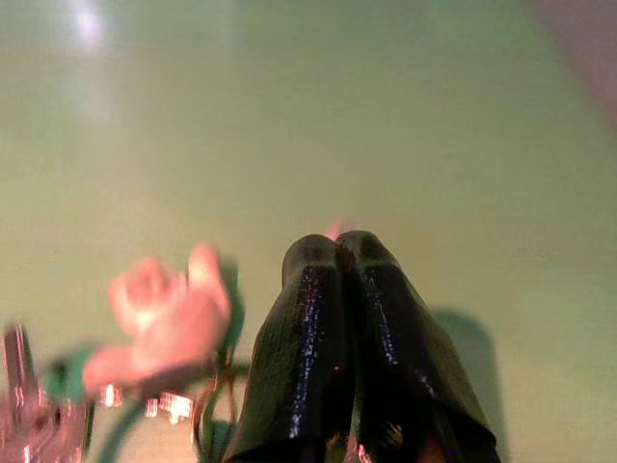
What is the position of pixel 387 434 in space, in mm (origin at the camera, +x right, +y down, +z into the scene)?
(13, 34, 63)

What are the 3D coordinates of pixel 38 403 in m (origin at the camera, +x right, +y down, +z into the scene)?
(-0.081, 0.052, 0.114)

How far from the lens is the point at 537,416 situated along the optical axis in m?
0.119

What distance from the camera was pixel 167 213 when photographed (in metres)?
0.156

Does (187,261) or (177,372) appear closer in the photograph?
(177,372)

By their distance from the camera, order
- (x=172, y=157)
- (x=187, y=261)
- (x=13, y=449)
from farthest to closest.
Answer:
(x=172, y=157)
(x=187, y=261)
(x=13, y=449)

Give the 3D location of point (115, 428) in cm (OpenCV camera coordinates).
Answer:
(-5.7, 5.8, 11.2)

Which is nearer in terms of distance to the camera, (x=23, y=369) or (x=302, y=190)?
(x=23, y=369)

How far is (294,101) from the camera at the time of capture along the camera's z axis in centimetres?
20.2

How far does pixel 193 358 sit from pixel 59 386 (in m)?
0.047

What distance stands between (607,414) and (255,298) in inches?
4.59

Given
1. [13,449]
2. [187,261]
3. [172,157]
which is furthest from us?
[172,157]

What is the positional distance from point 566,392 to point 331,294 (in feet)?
0.339

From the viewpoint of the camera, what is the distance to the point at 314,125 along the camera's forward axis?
0.191 m

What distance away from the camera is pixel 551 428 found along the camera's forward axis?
117 mm

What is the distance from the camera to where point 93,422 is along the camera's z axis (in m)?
0.112

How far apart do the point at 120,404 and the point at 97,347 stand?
2.0 centimetres

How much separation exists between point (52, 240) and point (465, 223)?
163 millimetres

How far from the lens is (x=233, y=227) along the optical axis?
15.3cm

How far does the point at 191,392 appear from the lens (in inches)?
4.63

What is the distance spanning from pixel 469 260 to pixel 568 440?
2.47 inches

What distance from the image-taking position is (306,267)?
7.9 centimetres

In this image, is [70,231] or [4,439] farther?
[70,231]
